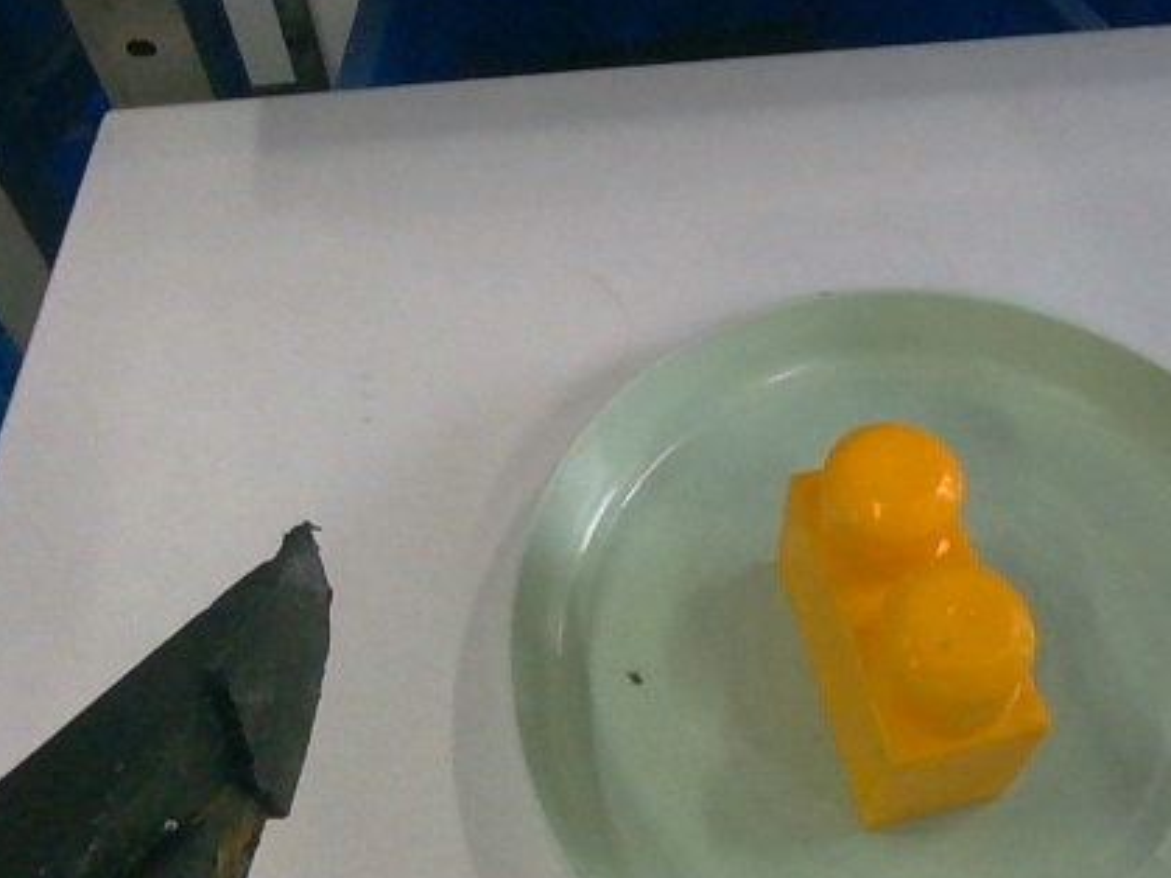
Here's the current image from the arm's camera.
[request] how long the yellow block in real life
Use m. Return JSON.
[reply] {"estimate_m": 0.074}
